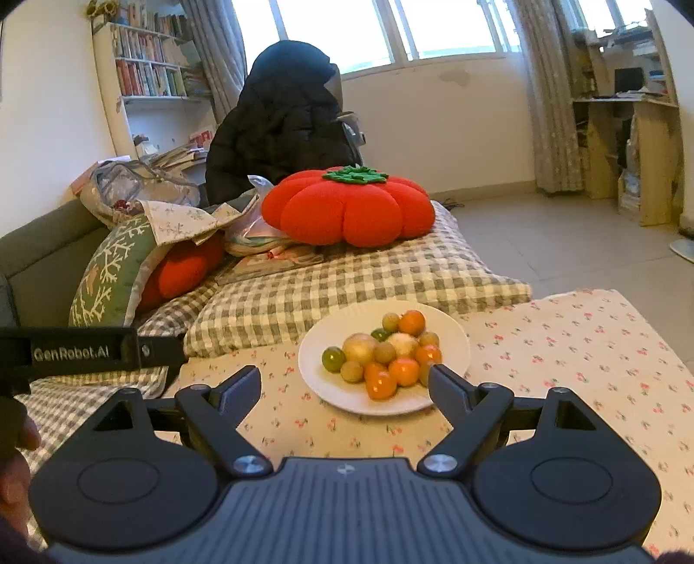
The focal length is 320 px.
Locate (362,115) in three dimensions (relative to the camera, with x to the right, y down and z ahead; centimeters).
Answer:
(12.4, -127.5, 204.7)

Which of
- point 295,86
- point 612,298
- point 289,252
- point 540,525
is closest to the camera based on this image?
point 540,525

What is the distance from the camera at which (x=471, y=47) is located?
65.53 inches

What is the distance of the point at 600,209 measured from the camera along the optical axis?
1489 mm

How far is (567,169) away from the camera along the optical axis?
5.511 feet

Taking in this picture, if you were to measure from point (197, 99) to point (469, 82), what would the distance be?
1896 millimetres

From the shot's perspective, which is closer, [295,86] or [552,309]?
[552,309]

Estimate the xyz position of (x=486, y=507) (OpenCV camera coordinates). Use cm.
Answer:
(2.4, 3.6, 4.2)

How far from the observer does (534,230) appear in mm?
1492

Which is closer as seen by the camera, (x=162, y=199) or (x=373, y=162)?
(x=162, y=199)

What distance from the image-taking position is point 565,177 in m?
1.712

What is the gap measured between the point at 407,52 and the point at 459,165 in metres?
0.917

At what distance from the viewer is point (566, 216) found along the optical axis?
1.535 meters

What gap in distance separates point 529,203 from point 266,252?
1.862m

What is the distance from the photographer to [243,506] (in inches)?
1.72

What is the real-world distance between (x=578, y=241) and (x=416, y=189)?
1.186 m

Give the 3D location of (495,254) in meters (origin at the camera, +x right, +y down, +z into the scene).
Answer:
(0.712, -0.187, 1.398)

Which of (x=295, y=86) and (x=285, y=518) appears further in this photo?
(x=295, y=86)

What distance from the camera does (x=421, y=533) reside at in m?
0.039

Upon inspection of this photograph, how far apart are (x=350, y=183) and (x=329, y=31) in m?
2.054

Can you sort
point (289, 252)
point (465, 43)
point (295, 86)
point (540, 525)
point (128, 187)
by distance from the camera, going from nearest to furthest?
point (540, 525) → point (289, 252) → point (128, 187) → point (295, 86) → point (465, 43)

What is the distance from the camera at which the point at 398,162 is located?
2173 mm

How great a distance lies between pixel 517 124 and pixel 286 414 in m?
2.384
